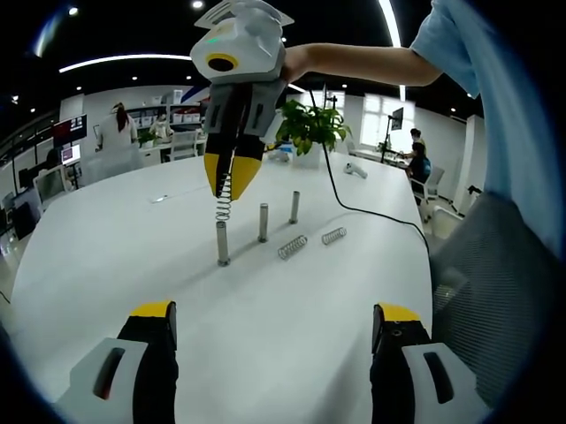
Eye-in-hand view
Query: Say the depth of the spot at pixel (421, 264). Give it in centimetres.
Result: 23.8 centimetres.
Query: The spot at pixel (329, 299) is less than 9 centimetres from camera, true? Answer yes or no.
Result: No.
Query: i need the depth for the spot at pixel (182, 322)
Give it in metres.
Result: 0.142 metres.
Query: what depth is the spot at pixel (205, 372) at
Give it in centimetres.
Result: 10.2 centimetres.
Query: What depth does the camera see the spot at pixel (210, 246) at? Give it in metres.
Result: 0.258 metres.
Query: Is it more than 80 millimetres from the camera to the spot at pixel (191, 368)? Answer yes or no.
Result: Yes.
